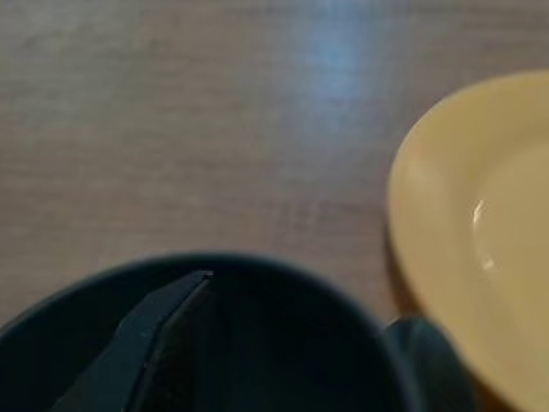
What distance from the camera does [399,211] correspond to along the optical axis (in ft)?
0.678

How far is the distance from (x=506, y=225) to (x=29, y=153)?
0.635ft

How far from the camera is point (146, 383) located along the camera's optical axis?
0.245 ft

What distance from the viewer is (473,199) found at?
21.5cm

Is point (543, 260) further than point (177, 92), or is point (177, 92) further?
point (177, 92)

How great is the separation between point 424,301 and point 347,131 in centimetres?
10.7

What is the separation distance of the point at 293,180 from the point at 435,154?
2.28 inches

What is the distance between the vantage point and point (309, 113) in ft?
0.897

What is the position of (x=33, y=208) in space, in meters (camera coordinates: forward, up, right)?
(0.229, -0.001, -0.090)

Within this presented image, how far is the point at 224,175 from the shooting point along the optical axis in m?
0.242

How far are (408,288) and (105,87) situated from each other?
178 millimetres

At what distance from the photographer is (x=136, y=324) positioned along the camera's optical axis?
8.7 cm

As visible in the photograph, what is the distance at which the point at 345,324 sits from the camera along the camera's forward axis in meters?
0.135

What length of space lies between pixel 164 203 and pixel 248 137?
0.170 feet

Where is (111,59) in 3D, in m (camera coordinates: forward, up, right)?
(0.309, 0.074, -0.082)

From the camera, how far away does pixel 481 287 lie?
0.613ft

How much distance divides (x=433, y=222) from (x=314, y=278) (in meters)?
0.080

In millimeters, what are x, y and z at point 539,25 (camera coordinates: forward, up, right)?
(334, 106, 156)

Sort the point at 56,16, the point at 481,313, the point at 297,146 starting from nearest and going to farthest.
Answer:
the point at 481,313, the point at 297,146, the point at 56,16

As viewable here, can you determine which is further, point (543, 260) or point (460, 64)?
point (460, 64)

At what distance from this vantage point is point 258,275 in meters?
0.143

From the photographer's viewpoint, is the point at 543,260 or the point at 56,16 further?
the point at 56,16

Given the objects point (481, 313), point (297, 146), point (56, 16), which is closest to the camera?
point (481, 313)
